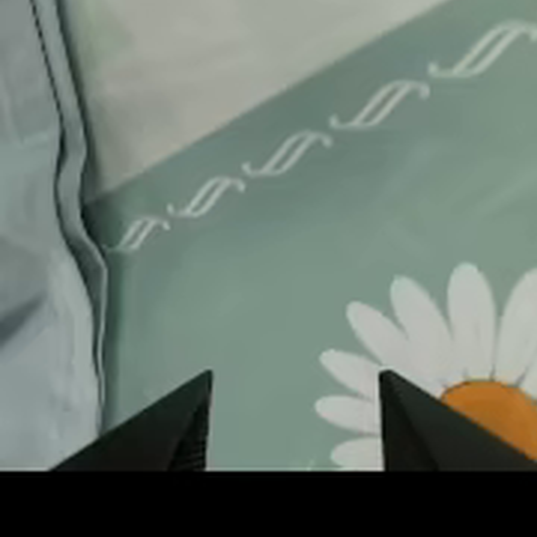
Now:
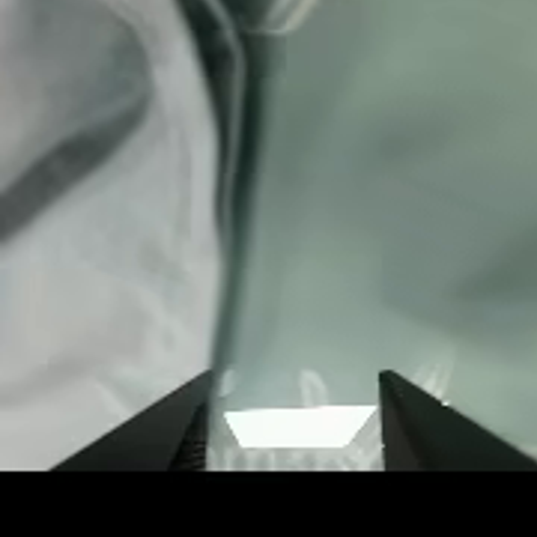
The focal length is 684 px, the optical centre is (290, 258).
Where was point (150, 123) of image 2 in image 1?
[52, 299]
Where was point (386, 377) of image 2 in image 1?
on the gripper
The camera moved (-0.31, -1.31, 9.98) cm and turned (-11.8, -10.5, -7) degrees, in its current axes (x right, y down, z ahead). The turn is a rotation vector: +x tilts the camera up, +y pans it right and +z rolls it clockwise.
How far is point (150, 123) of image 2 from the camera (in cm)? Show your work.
In image 1: (52, 299)
Lens distortion: small
Corrected for the turn = (52, 299) rotated by (11.8, 10.5, 7) degrees = (189, 138)
Disparity in x = 189 − 150 = 39 px
Pixels from centre = 189 − 290 = -101 px
Depth = (focal length × move right − pixels from centre × move ahead) ÷ disparity = (684 × (-0.31) − (-101) × 9.98) ÷ 39 = (-212.04 − (-1007.98)) ÷ 39 = 795.94 ÷ 39 = 20.4 cm
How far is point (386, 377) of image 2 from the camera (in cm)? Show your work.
In image 1: it moves with the camera, so can't triangulate
Depth by eye ≈ 19.1 cm
